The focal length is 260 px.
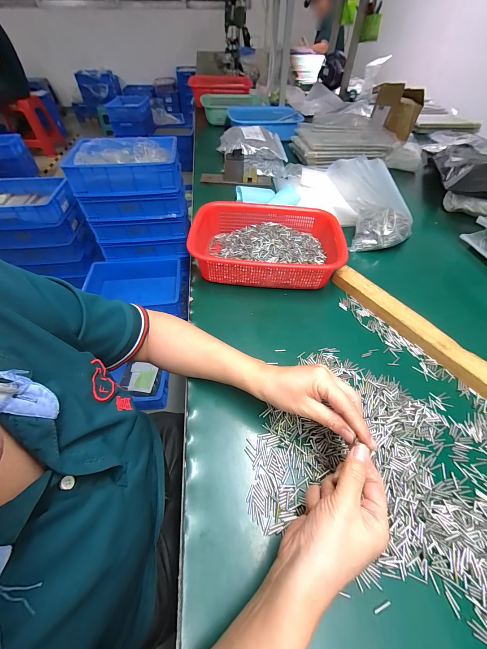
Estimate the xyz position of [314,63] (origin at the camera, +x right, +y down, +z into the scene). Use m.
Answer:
(0.435, -1.596, 1.579)

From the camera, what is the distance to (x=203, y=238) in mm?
598

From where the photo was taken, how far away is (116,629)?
0.303 meters

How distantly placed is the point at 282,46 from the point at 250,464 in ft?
7.568

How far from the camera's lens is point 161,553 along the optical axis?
1.190 ft

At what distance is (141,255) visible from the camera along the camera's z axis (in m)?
1.224

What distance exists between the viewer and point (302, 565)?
0.195 metres

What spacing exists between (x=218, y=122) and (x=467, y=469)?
139.7cm

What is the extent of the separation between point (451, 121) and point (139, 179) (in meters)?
1.347

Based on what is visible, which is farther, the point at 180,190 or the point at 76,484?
the point at 180,190

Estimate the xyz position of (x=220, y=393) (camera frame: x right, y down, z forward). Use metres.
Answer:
(-0.032, 0.098, 0.366)

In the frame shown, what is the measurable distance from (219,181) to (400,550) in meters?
0.882

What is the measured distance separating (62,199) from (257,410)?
1.505 metres

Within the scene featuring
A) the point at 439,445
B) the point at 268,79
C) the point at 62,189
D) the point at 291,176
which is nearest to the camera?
the point at 439,445

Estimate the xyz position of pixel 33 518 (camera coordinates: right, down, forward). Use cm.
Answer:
(-13.9, 12.8, 17.0)

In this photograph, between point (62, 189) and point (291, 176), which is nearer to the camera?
point (291, 176)

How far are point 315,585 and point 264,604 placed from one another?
0.042 metres

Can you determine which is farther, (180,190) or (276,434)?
(180,190)

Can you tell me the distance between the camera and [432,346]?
0.403 meters

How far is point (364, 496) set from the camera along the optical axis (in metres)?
0.233

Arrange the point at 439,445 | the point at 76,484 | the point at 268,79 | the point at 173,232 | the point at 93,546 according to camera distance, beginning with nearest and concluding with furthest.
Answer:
1. the point at 93,546
2. the point at 76,484
3. the point at 439,445
4. the point at 173,232
5. the point at 268,79

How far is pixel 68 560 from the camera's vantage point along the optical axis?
0.178 meters

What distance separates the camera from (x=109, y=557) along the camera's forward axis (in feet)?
0.652
